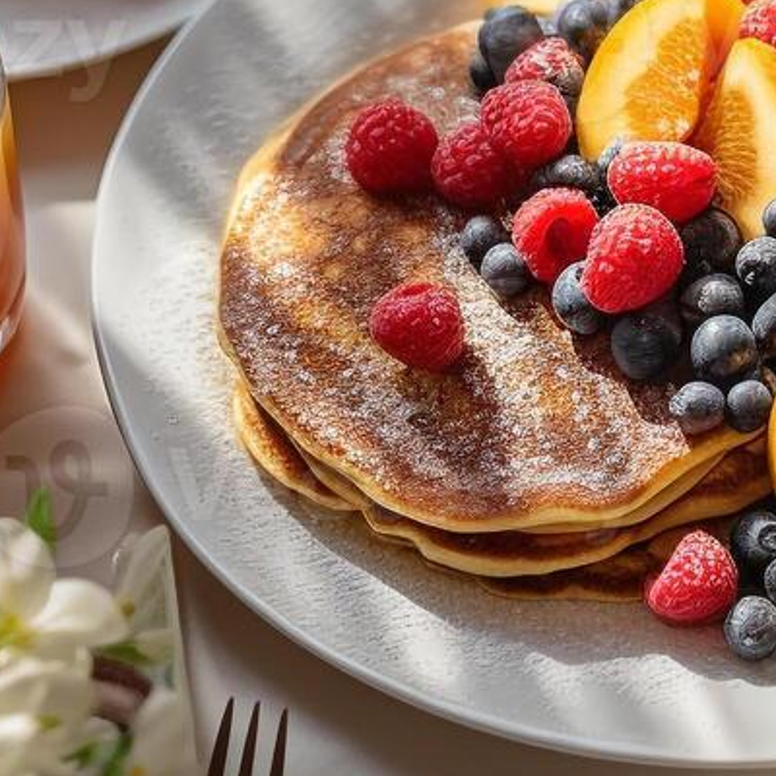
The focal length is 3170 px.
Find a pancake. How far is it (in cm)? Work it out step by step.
Location: (398, 416)
Opposite edges: (255, 156), (600, 524)
Apparent size = √((600 − 255)² + (524 − 156)²) = 504 px
True size ≈ 11.7 cm
Depth = focal length × true size ÷ apparent size = 3170 × 11.7 ÷ 504 = 73.6 cm
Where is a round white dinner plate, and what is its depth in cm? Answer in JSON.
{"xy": [617, 660], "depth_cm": 69.9}
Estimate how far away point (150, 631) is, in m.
0.627
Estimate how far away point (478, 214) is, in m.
0.759
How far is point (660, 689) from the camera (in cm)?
69.3
